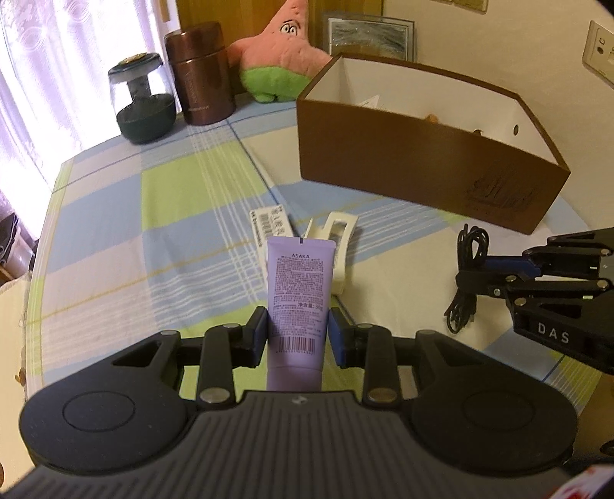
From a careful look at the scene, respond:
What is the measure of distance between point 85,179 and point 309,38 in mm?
554

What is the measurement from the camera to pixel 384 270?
0.285 meters

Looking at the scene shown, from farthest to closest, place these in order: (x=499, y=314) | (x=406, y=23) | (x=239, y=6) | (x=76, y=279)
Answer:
(x=406, y=23), (x=239, y=6), (x=76, y=279), (x=499, y=314)

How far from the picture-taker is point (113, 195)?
37.5cm

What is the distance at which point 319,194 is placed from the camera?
0.356 meters

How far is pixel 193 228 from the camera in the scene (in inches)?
12.95

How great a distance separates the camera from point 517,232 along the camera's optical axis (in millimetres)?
307

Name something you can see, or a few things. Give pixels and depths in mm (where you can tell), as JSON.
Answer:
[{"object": "black cable", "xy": [466, 249]}, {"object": "brown canister", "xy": [200, 75], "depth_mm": 418}, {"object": "pink star plush", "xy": [282, 54], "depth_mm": 435}, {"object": "brown box", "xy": [418, 154], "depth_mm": 284}, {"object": "glass-domed dark jar", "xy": [144, 100]}, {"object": "purple tube", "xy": [299, 292], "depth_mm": 155}]

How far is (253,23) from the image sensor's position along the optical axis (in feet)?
1.509

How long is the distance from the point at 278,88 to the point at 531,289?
0.520m

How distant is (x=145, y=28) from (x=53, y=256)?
121.1cm

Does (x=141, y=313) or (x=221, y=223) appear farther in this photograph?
(x=221, y=223)

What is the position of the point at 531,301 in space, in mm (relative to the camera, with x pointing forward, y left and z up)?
(112, -122, -30)

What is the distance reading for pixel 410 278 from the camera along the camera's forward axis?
278 mm

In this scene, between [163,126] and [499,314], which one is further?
[163,126]

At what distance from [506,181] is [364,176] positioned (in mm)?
176

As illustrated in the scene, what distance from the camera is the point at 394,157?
301 mm

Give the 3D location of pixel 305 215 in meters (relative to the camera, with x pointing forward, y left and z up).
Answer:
(0.335, -0.006, 0.035)
